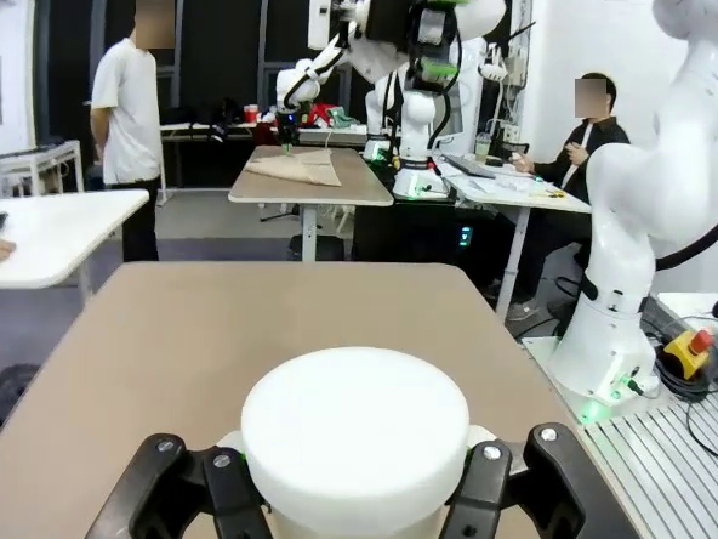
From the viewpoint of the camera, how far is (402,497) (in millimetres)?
77

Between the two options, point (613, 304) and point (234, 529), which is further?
point (613, 304)

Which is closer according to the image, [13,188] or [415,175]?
[415,175]

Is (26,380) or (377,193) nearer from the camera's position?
(26,380)

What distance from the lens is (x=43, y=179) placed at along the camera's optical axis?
2.92 meters

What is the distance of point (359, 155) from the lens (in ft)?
7.43

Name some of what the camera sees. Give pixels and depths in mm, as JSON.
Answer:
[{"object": "stopper", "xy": [354, 433], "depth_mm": 91}]

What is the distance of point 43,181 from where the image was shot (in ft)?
9.67

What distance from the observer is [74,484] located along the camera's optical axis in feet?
0.94

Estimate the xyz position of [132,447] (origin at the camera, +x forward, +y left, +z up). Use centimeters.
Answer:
(34.0, 20.6, -16.1)

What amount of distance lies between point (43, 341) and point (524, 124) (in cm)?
439.5

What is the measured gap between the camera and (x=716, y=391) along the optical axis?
603 mm

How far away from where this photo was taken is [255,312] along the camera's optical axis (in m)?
0.58

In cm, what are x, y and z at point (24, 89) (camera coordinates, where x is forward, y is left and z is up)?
(363.5, 377.7, 206.4)

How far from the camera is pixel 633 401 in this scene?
0.62 meters

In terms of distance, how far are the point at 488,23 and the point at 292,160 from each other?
160.9cm

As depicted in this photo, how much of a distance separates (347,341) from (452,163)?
178.3cm

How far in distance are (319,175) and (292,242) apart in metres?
1.23
